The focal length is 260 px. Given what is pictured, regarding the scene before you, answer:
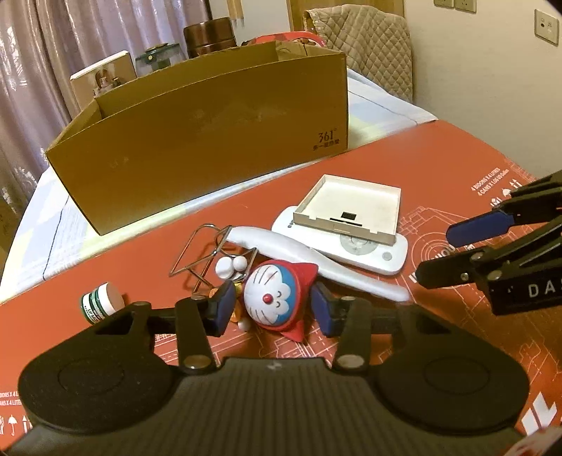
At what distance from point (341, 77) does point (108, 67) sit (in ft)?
1.42

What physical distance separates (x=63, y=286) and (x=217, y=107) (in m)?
0.26

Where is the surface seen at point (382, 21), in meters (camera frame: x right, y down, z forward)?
(0.340, -0.638, 0.595)

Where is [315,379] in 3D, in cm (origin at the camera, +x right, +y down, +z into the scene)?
(1.0, 3.7, 5.4)

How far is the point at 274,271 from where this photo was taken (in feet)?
0.50

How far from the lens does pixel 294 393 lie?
50 mm

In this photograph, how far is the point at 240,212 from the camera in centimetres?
26.9

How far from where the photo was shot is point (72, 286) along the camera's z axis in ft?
0.73

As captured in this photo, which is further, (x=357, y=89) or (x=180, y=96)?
(x=357, y=89)

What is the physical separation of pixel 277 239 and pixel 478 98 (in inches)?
35.18

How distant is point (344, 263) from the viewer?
0.20 meters

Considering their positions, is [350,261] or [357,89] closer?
[350,261]

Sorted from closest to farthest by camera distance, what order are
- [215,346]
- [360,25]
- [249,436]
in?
[249,436]
[215,346]
[360,25]

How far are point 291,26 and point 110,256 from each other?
710 millimetres

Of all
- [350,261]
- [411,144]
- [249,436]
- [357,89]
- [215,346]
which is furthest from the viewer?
[357,89]

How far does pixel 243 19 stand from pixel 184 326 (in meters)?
1.08

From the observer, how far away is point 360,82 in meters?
0.52

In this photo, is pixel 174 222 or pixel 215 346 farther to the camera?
pixel 174 222

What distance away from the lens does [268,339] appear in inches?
6.72

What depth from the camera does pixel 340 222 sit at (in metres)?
0.21

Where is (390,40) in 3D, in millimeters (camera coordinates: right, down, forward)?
(378, -596, 639)

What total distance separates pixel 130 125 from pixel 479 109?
956mm

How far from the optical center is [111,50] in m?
0.93
